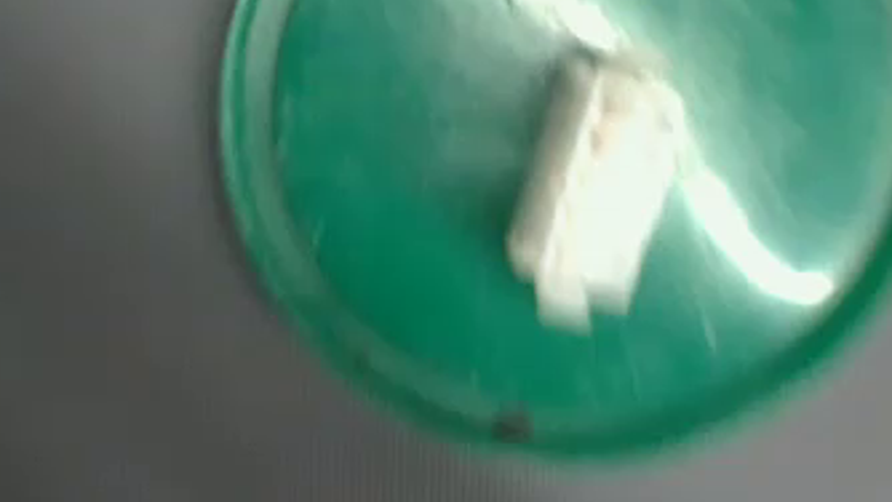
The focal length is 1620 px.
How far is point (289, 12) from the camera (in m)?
0.20
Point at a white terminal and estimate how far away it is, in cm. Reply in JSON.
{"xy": [594, 190], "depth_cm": 18.4}
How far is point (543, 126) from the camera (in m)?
0.20
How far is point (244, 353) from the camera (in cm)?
20.6
